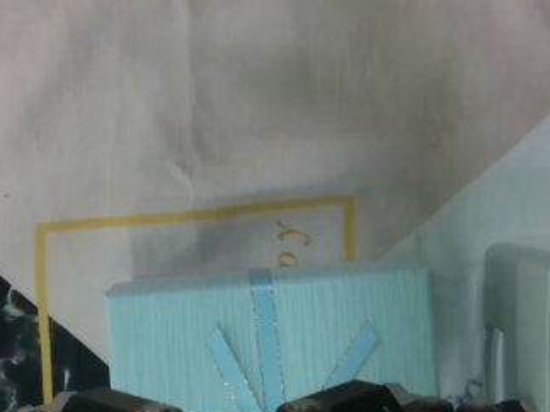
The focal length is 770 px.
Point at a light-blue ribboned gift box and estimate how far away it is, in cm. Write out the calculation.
Pixel: (232, 343)
Edge pixels: (112, 356), (432, 328)
Size in pixels = sqrt((432 - 112)^2 + (356 - 328)^2) = 321 px
Physical size: about 14.8 cm
Depth = focal length * physical size / size in pixels = 770 * 14.8 / 321 = 35.5 cm
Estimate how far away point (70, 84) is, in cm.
42.1
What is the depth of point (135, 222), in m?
0.42
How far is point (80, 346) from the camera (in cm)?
42.2
